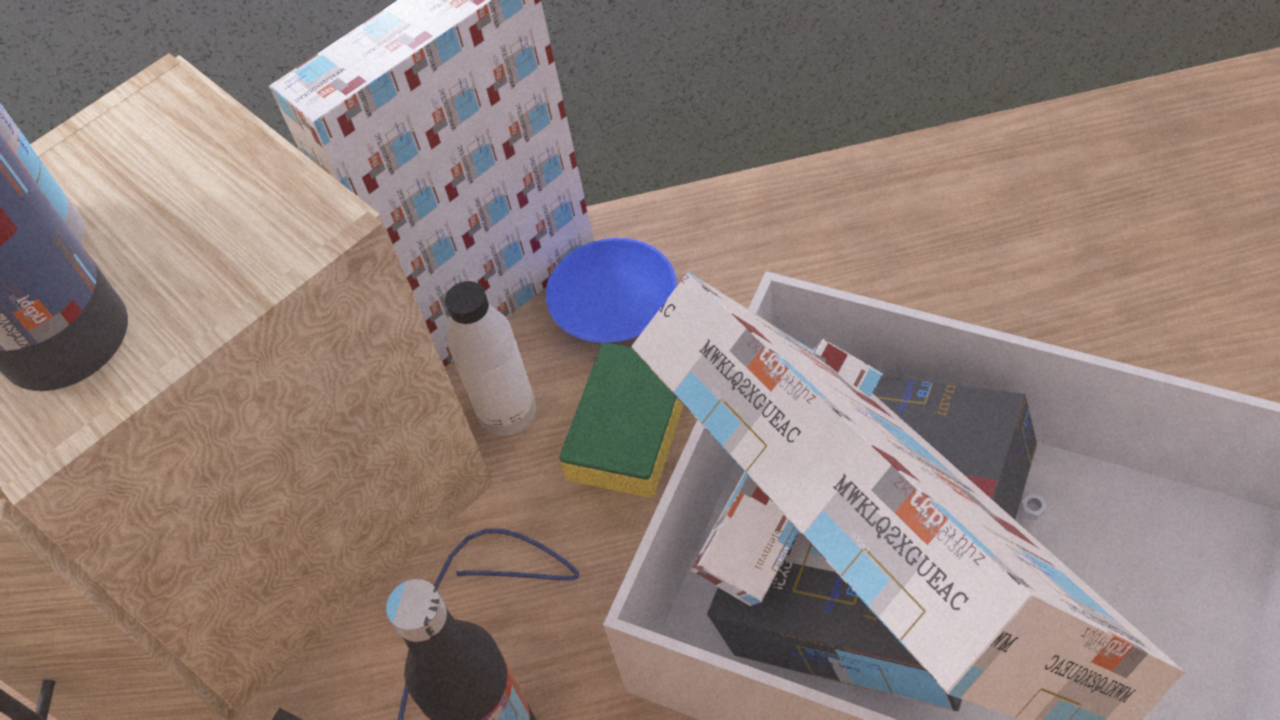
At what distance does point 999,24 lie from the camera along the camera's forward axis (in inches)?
56.01

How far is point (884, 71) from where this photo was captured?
1445mm

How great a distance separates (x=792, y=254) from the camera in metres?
1.113

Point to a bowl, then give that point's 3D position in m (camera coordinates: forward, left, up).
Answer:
[609,289], at (1.109, 0.027, 0.061)

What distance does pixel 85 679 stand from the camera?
0.845 m

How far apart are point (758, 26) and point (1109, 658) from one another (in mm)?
881

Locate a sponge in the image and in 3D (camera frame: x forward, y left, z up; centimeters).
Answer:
[621, 425], at (99.1, 1.4, -5.1)

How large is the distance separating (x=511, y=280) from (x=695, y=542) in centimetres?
28.6

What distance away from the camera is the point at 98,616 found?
2.511 ft

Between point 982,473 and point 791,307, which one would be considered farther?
point 791,307

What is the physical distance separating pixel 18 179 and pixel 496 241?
448 mm

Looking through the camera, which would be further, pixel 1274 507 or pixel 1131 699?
pixel 1274 507

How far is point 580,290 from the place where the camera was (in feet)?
3.646

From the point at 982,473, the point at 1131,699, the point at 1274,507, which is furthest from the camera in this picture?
the point at 1274,507

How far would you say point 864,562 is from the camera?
0.634 meters

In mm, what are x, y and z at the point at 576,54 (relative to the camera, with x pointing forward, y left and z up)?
(1336, 67, 320)

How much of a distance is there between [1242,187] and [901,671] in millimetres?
575

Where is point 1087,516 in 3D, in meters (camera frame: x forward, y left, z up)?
(0.938, -0.329, -0.115)

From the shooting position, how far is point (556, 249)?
3.615 feet
